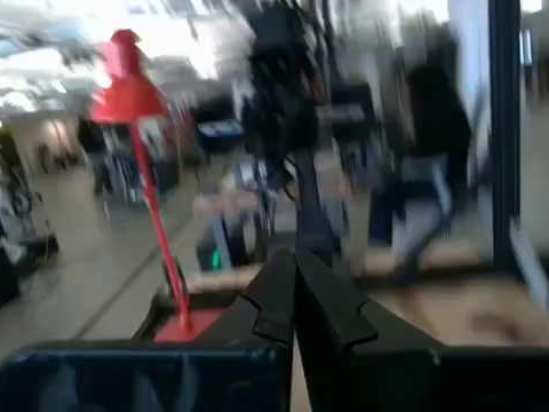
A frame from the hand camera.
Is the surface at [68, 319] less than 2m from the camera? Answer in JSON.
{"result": false}
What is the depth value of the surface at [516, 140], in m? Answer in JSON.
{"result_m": 0.68}
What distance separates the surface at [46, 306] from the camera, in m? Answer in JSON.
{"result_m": 3.09}
